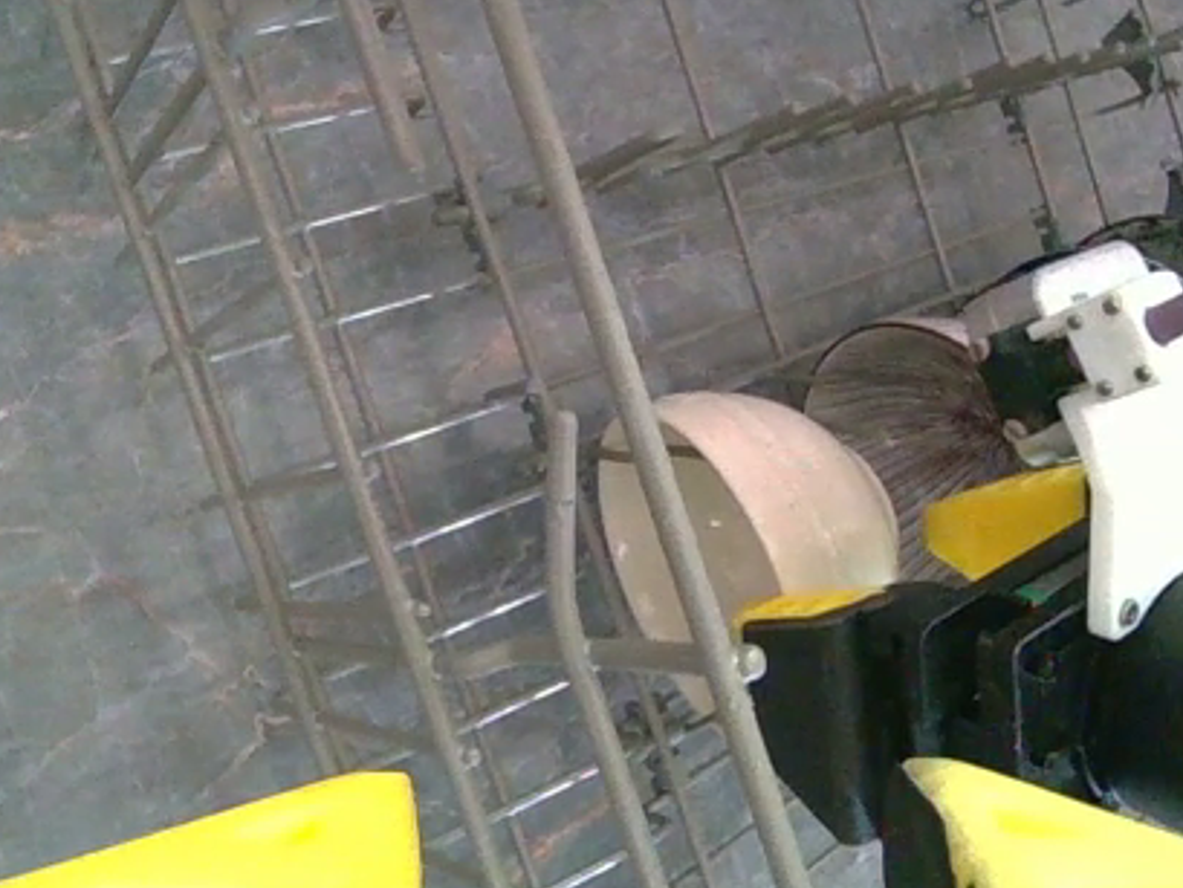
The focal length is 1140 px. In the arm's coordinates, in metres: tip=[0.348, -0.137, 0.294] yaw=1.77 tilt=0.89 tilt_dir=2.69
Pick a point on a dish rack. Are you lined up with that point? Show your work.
Dish rack: at (467, 183)
Spot straight below the gripper: (62, 702)
Gap right in the image ≈ 0.117 m
Gap up in the image ≈ 0.178 m
Image right, in the arm's axes = (cos(yaw), sin(yaw)) = (cos(1.77), sin(1.77)) = (-0.198, 0.980)
Image up, in the arm's axes = (-sin(yaw), cos(yaw)) = (-0.980, -0.198)
Move = gap right * image right + gap up * image up = 0.117 * (-0.198, 0.980) + 0.178 * (-0.980, -0.198) = (-0.198, 0.079) m
Target = tip + move = (0.348, -0.137) + (-0.198, 0.079) = (0.150, -0.058) m
Length of the move = sqrt((-0.198)^2 + 0.079^2) = 0.213 m
Lined up (within 0.02 m)? 0.213 >= 0.02, so no
